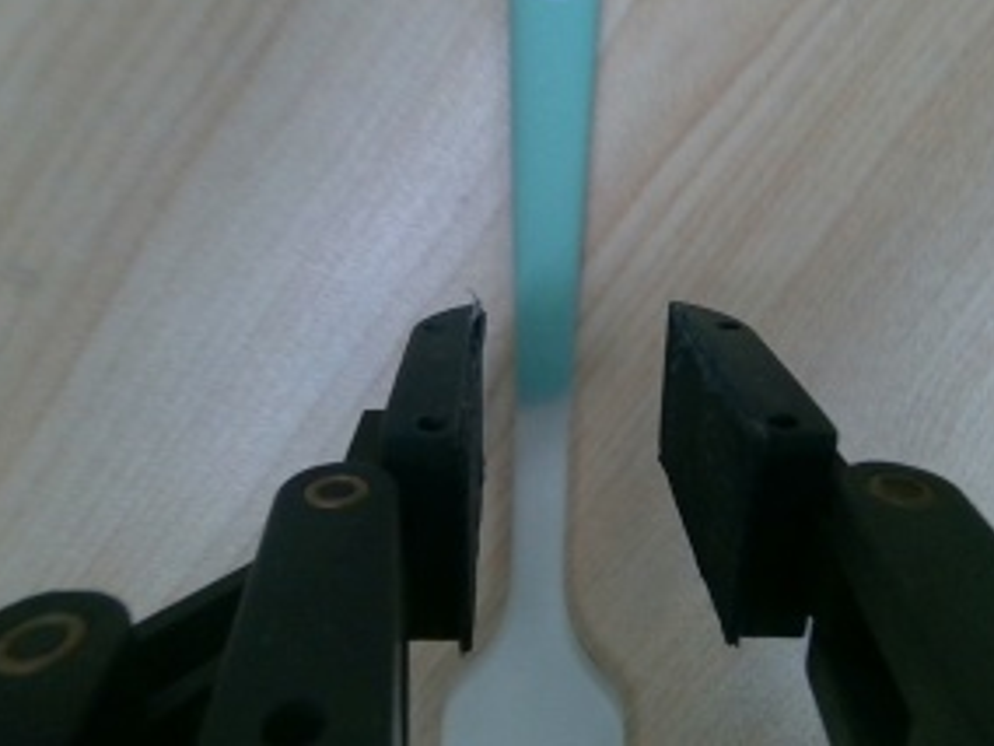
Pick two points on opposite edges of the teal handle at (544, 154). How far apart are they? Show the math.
Physical size ≈ 1.2 cm
Edges: (512, 154), (586, 154)
Size in pixels = 586 - 512 = 74 px
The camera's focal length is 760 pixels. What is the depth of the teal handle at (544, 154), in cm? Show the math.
Distance = focal length × physical size / size in pixels = 760 × 1.2 / 74 = 12.3 cm
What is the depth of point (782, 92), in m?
0.12
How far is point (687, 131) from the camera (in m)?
0.13
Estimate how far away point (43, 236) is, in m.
0.13
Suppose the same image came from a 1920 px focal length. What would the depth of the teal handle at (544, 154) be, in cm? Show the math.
Distance = focal length × physical size / size in pixels = 1920 × 1.2 / 74 = 31.1 cm
